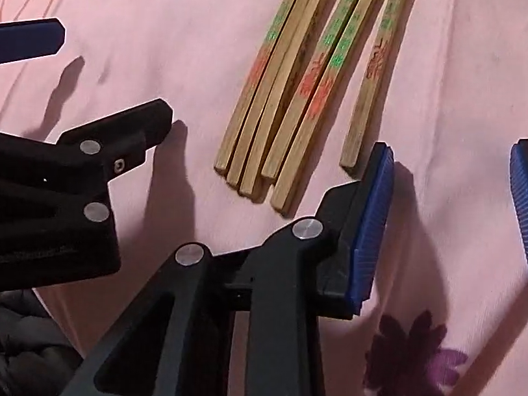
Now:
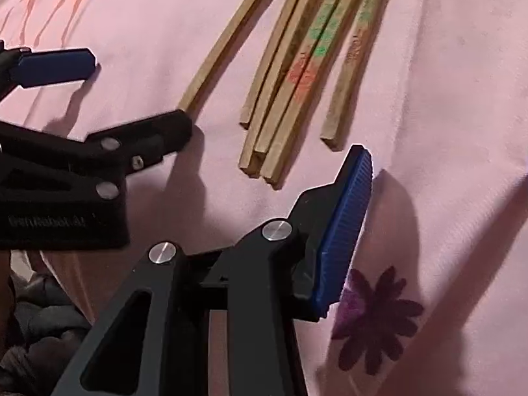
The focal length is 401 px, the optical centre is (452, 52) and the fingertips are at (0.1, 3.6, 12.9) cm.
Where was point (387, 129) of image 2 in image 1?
[415, 160]
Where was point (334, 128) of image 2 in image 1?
[354, 154]
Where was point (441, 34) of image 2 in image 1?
[471, 50]
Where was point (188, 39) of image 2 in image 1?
[180, 37]
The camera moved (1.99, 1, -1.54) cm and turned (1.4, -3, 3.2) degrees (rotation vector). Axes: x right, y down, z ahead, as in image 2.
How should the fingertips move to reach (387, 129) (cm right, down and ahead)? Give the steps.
Same point in image 1: (415, 160)
Lens distortion: small
Without the rotation = (415, 160) rotated by (-1.4, 3, -3.2) degrees = (442, 172)
Shift in x = 442 - 387 = 55 px
Pixels from centre = 442 - 452 = -10 px
Depth = (focal length * move right - pixels from centre * move ahead) / shift = (401 * 1.99 - (-10) * (-1.54)) / 55 = (797.99 - 15.4) / 55 = 782.59 / 55 = 14.2 cm
Right of the camera = (x - centre x) * depth / focal length = (387 - 452) * 14.2 / 401 = -2.3 cm
Down from the camera = (y - centre y) * depth / focal length = (129 - 52) * 14.2 / 401 = 2.7 cm
From the fingertips = (right, down, depth) - fingertips = (-2.3, 2.7, 14.2) - (0.1, 3.6, 12.9) = (-2.4, -0.9, 1.3) cm
If I closed now, would that point be between the fingertips? maybe
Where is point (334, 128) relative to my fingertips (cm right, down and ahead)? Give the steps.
Same point in image 1: (354, 154)
Lens distortion: small
Without the rotation = (354, 154) rotated by (-1.4, 3, -3.2) degrees = (381, 168)
Shift in x = 381 - 334 = 47 px
Pixels from centre = 381 - 452 = -71 px
Depth = (focal length * move right - pixels from centre * move ahead) / shift = (401 * 1.99 - (-71) * (-1.54)) / 47 = (797.99 - 109.34) / 47 = 688.65 / 47 = 14.7 cm
Right of the camera: about -4.5 cm
Down from the camera: about 2.9 cm
From the fingertips = (right, down, depth) - fingertips = (-4.5, 2.9, 14.7) - (0.1, 3.6, 12.9) = (-4.6, -0.7, 1.8) cm
If I closed now, would that point be between the fingertips? no
